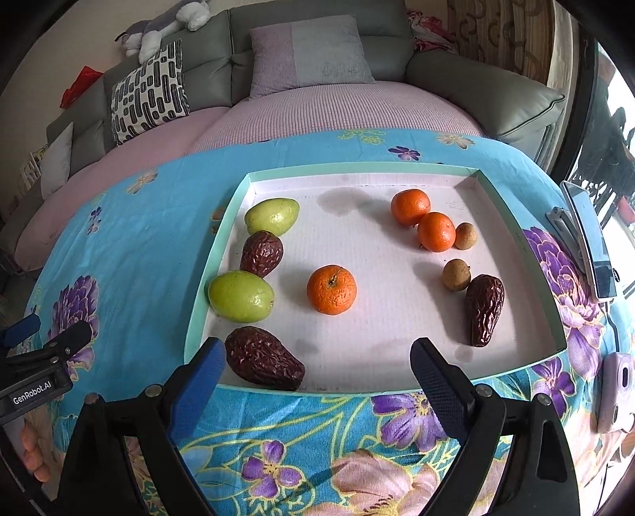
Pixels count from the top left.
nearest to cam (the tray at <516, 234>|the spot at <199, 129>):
tray at <516, 234>
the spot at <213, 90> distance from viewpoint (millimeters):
713
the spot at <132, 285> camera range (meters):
0.222
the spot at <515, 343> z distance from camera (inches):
5.6
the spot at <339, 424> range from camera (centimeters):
13.5
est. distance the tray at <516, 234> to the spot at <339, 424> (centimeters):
23.3
